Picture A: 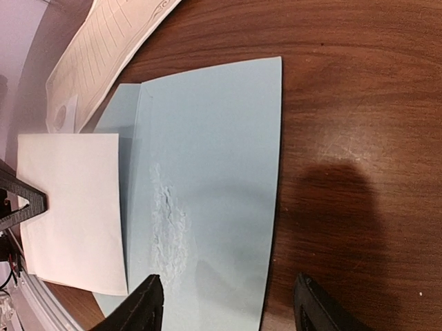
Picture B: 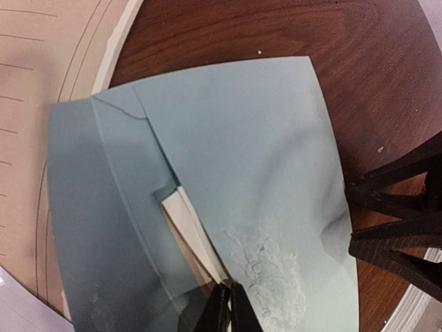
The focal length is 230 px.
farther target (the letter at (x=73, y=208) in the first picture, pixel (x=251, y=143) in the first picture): the letter at (x=73, y=208) in the first picture
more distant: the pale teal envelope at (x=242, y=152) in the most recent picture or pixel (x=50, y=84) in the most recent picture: the pale teal envelope at (x=242, y=152) in the most recent picture
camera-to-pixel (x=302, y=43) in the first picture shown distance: 113 mm
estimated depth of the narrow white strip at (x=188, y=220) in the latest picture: 87 mm
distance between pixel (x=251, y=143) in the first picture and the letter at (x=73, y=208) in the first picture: 140 mm
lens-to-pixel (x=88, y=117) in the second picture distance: 72 mm
